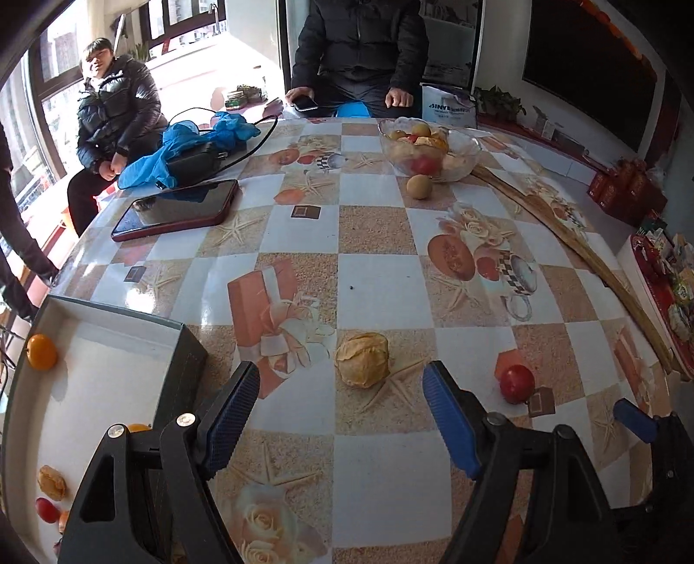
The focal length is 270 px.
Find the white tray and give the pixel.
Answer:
(108, 382)

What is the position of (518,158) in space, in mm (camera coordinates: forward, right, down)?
(346, 314, -243)

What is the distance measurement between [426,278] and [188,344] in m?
0.17

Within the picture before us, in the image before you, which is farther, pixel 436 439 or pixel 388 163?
pixel 388 163

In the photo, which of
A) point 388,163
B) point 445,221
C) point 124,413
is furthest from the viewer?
point 388,163

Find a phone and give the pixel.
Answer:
[175,209]

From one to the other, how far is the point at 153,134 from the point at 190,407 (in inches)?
50.50

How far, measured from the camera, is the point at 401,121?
11.22 inches

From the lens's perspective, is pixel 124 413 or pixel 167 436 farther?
pixel 124 413

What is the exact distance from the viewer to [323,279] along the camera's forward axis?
0.623ft

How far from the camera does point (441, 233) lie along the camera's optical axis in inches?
8.72

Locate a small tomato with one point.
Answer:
[47, 510]

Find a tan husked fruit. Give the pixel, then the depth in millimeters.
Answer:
(362,360), 130 millimeters

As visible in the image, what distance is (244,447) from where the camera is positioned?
12.2cm

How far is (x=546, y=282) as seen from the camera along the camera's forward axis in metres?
0.19

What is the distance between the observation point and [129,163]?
77.1 cm

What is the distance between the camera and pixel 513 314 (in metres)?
0.17

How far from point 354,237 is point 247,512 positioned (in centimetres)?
20.8

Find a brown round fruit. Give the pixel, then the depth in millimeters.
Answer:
(419, 186), 238 millimeters

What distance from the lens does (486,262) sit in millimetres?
202

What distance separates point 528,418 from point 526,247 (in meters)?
0.17

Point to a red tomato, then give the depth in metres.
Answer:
(517, 383), 0.125 metres

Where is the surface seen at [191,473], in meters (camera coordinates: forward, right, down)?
(0.047, -0.037, 0.044)
